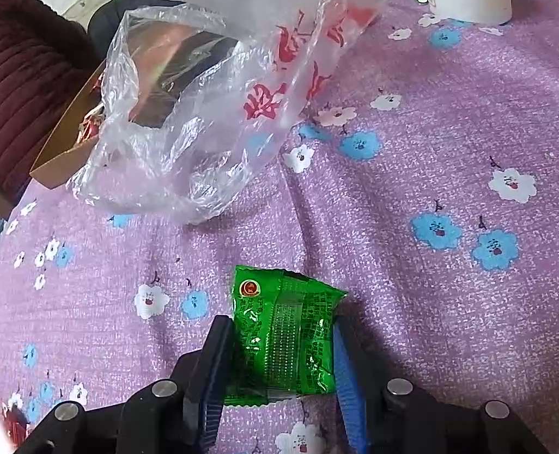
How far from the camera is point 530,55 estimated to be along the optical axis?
0.565 ft

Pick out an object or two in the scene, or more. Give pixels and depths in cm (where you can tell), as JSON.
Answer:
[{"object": "crumpled clear plastic bag", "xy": [227, 65]}, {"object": "green snack packet", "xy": [283, 335], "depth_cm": 10.7}]

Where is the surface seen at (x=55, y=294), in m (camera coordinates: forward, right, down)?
(0.228, -0.185, 0.054)

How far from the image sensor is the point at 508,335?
10.4 centimetres

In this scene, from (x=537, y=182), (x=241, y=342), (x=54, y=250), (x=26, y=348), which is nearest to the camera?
(x=241, y=342)

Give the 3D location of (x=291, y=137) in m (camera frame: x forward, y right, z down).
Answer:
(0.198, 0.007, -0.054)

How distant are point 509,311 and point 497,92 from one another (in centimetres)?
14.1

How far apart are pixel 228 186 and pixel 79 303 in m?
0.144

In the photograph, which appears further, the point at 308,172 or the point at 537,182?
the point at 308,172

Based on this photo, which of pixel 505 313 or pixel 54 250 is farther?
pixel 54 250

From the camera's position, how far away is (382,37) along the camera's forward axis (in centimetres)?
24.3

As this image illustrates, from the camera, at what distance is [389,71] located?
8.35 inches

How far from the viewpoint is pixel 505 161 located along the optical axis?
0.144 m

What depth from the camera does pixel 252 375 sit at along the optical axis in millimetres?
104

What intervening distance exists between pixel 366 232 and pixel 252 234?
0.061 metres

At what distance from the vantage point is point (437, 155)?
0.162m

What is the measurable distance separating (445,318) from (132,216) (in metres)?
0.214

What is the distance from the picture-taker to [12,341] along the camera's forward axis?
0.221m
